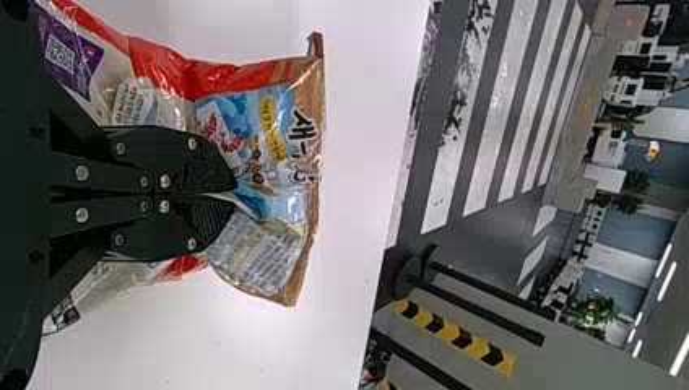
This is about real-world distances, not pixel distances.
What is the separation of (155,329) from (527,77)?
373.2 centimetres

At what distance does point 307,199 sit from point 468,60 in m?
2.353

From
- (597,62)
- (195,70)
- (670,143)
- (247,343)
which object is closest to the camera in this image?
(195,70)

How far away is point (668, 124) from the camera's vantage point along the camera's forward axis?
1074.3 centimetres

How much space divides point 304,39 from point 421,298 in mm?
2389

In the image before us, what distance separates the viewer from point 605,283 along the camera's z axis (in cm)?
1213.3

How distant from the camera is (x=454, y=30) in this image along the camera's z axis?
6.569 ft

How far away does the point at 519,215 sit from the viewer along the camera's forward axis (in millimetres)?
4696

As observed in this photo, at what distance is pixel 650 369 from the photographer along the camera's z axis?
6.985ft

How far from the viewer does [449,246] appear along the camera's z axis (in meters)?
2.963

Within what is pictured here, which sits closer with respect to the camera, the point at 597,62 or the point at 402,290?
the point at 402,290

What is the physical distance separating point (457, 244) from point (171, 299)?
308.1 cm

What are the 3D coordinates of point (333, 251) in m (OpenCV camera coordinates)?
(-0.013, 0.071, 0.435)

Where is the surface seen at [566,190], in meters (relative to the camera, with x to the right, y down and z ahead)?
(3.544, -0.038, 5.599)

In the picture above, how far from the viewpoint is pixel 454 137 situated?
7.927ft

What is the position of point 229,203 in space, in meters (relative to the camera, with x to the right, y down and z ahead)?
(-0.070, 0.006, 0.214)

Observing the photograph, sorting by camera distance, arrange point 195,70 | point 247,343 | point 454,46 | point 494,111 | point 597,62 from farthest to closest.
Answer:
point 597,62 → point 494,111 → point 454,46 → point 247,343 → point 195,70

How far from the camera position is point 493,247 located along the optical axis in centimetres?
415.2

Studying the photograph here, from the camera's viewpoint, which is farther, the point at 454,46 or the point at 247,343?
the point at 454,46

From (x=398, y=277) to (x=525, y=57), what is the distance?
7.512 ft

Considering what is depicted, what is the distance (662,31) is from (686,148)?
611.3 centimetres

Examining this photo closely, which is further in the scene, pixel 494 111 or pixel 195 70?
pixel 494 111

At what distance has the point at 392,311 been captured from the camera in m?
2.423
